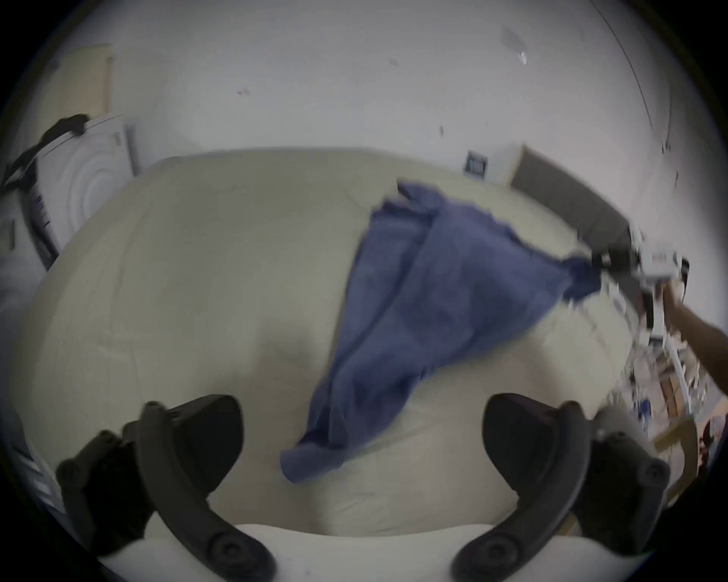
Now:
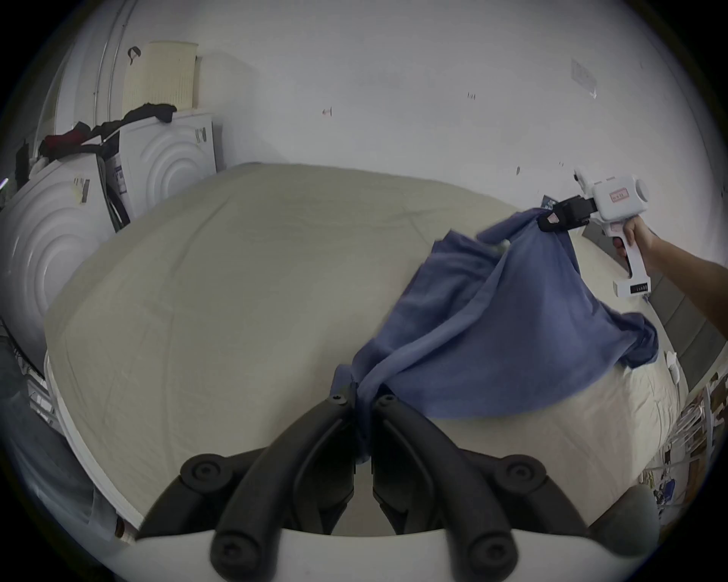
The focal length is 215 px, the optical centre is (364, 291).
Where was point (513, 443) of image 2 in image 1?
[487, 379]
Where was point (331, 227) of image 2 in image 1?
[266, 212]
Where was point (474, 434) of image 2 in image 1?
[452, 378]
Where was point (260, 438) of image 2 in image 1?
[266, 442]
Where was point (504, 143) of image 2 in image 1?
[427, 107]
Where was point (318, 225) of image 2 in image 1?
[253, 212]
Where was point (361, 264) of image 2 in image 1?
[305, 244]
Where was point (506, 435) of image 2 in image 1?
[479, 373]
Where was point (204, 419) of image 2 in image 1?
hidden
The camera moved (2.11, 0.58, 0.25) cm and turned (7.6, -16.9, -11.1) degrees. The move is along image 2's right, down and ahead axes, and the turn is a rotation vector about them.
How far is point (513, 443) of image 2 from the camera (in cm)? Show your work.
Same point in image 1: (487, 379)
Lens distortion: too large to triangulate
Estimated depth ~ 13.0 cm
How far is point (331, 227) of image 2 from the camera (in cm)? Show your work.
Same point in image 1: (266, 212)
Lens distortion: too large to triangulate
Estimated depth ~ 36.6 cm
